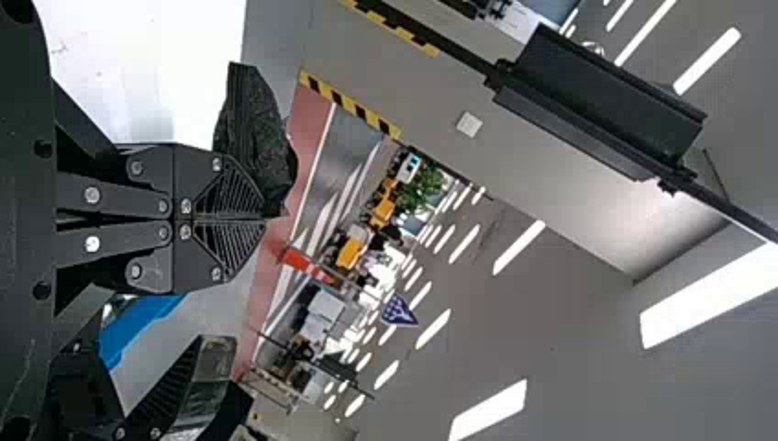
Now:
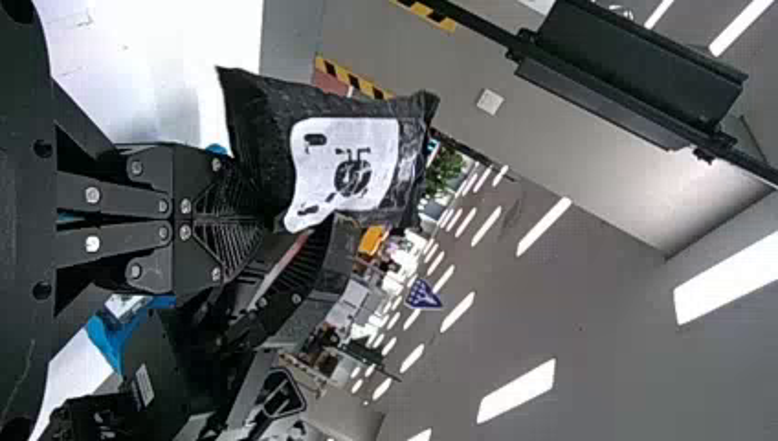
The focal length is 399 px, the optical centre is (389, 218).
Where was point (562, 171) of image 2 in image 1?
[537, 195]
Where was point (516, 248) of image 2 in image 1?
[493, 267]
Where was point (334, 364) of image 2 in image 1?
[307, 379]
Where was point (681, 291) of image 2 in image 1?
[647, 314]
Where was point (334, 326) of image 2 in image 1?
[309, 340]
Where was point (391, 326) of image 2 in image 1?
[367, 341]
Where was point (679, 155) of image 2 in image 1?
[646, 185]
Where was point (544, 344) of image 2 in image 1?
[517, 363]
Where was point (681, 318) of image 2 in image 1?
[647, 342]
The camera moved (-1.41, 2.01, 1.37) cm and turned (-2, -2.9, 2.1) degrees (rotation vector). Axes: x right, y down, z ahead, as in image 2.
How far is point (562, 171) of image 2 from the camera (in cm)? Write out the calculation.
Same point in image 1: (537, 195)
Lens distortion: small
Without the rotation = (537, 195) rotated by (2, 2.9, -2.1) degrees = (560, 174)
Shift in y = 174 − 171 = 3 px, too small to triangulate
Depth by eye ≈ 250.2 cm
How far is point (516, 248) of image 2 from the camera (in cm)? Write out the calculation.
Same point in image 1: (493, 267)
Lens distortion: small
Without the rotation = (493, 267) rotated by (2, 2.9, -2.1) degrees = (516, 249)
Shift in y = 249 − 248 = 1 px, too small to triangulate
Depth by eye ≈ 575.4 cm
